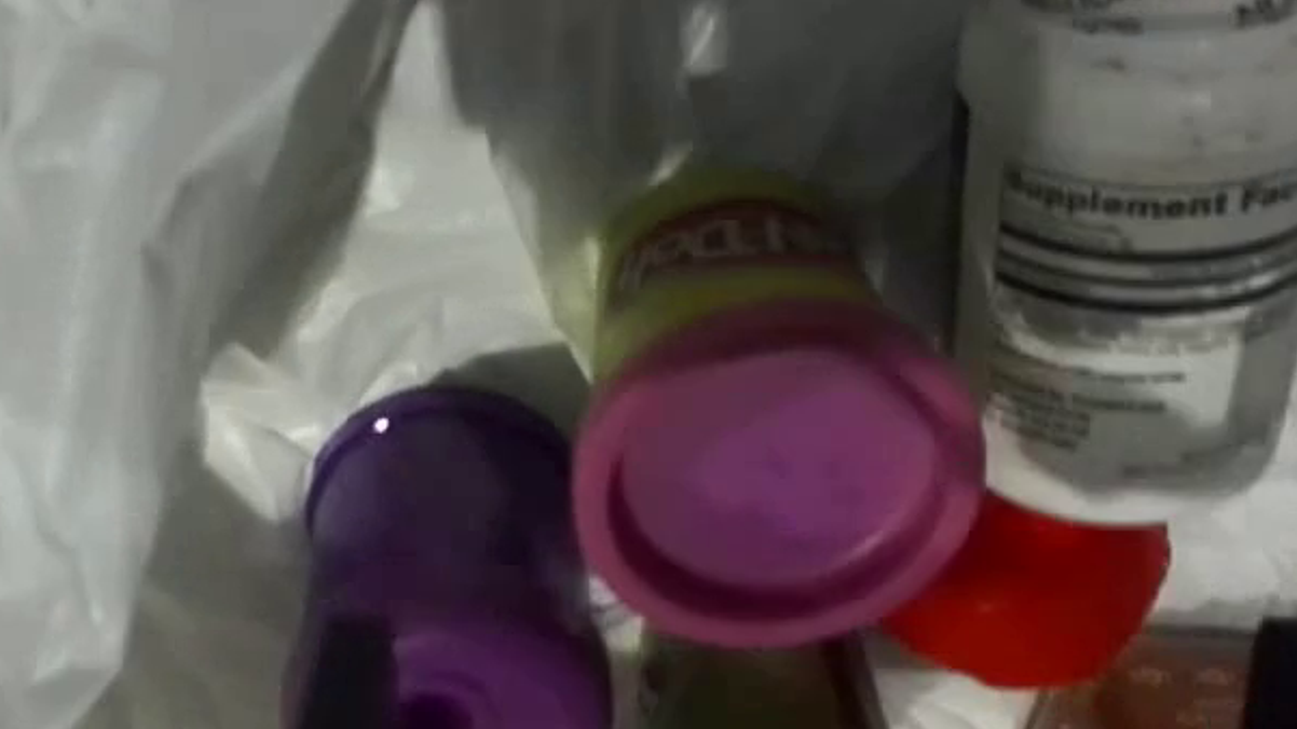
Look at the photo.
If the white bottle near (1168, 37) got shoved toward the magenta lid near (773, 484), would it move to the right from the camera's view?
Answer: no
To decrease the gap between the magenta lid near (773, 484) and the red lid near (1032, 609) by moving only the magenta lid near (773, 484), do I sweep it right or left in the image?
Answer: right
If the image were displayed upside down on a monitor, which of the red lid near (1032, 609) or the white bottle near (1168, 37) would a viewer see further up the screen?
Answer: the red lid
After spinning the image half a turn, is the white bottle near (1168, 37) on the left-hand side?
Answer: yes
